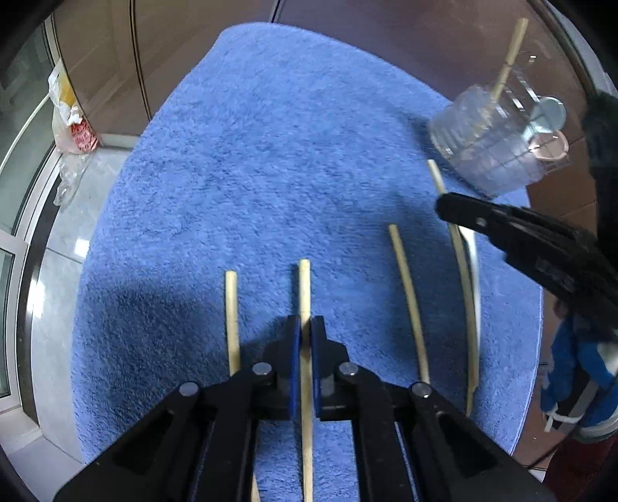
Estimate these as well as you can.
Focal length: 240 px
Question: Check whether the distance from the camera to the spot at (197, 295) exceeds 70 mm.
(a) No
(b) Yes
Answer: (b)

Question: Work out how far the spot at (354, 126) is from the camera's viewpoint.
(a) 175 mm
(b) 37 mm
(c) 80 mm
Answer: (a)

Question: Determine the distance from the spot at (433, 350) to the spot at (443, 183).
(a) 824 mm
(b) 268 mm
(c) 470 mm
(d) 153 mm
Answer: (d)

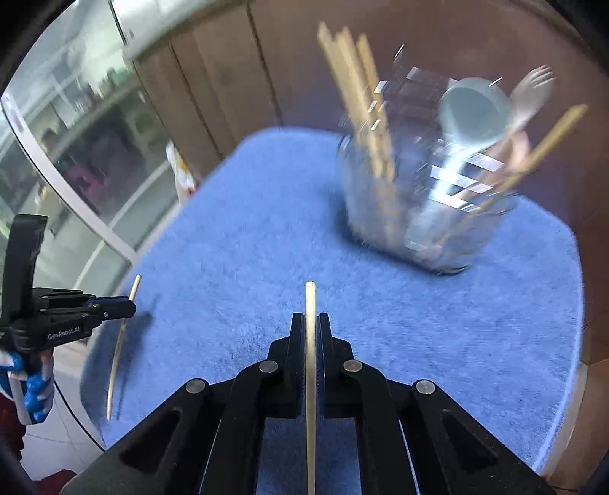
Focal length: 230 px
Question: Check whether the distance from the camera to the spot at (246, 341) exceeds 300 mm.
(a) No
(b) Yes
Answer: (a)

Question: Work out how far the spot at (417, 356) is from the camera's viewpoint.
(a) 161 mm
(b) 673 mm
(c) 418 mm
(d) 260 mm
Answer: (a)

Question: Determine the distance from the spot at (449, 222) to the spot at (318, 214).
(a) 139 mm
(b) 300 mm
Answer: (a)

